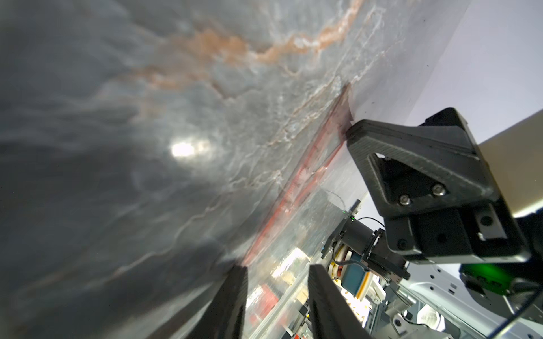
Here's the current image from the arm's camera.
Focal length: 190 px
The range from the camera to the surface at (336, 77) is 8.4 centimetres.
The range from the camera to the surface at (463, 39) is 45.7 centimetres.
The range from the camera to the surface at (440, 311) is 34.7 centimetres.
The range from the camera to the surface at (419, 283) is 34.2 centimetres.
The range from the camera to the surface at (121, 327) is 5.3 centimetres.
The range from the camera to the surface at (405, 171) is 13.2 centimetres.
The picture puts the surface at (128, 149) at a depth of 3.5 centimetres.
